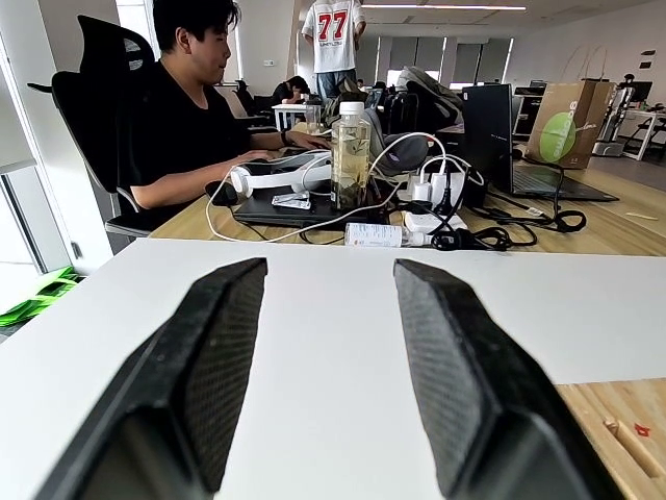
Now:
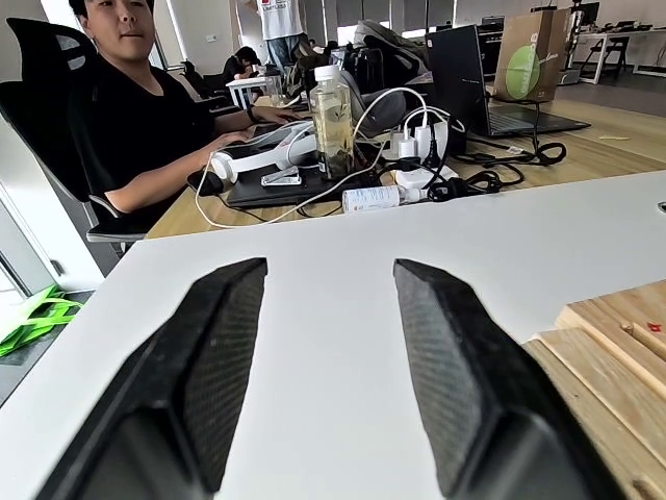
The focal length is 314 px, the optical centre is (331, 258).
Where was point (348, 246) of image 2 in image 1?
[338, 278]
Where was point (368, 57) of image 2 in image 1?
[405, 101]
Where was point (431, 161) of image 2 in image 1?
[442, 209]
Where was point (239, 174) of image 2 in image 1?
[254, 190]
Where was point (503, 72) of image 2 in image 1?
[537, 134]
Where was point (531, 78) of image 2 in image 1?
[565, 144]
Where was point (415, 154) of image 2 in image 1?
[428, 199]
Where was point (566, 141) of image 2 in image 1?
[590, 211]
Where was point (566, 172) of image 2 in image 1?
[583, 242]
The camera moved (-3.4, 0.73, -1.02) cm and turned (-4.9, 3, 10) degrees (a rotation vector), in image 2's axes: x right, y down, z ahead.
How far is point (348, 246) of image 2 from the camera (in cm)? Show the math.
Same point in image 1: (338, 278)
Lens distortion: small
Without the rotation = (338, 278) rotated by (4.9, -3, -10) degrees = (323, 251)
Shift in x = 323 - 348 = -25 px
Pixels from centre = 323 - 331 = -8 px
Depth = (focal length × move right - pixels from centre × move ahead) / shift = (314 × (-3.4) - (-8) × (-1.02)) / (-25) = (-1067.6 - 8.16) / (-25) = -1075.76 / (-25) = 43.0 cm
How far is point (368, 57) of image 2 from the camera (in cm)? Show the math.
Same point in image 1: (405, 101)
Lens distortion: small
Without the rotation = (405, 101) rotated by (4.9, -3, -10) degrees = (359, 58)
Shift in x = 359 - 368 = -9 px, too small to triangulate
Depth by eye ≈ 106.8 cm
